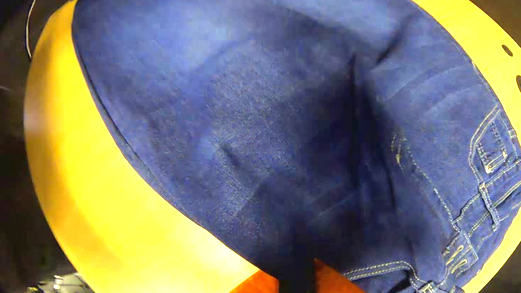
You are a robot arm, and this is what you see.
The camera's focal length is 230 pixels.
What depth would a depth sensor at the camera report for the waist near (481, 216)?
About 12.9 cm from the camera.
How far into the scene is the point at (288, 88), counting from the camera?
Maybe 15.2 cm.
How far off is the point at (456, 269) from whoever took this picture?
Maybe 12.4 cm.
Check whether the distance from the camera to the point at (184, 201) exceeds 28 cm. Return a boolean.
false
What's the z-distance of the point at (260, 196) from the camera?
14.3 cm from the camera.
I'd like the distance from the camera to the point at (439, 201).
The camera is 13.8 cm from the point at (439, 201).
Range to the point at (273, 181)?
It's about 14.6 cm away.
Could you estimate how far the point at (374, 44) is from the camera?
I'd estimate 15.8 cm.
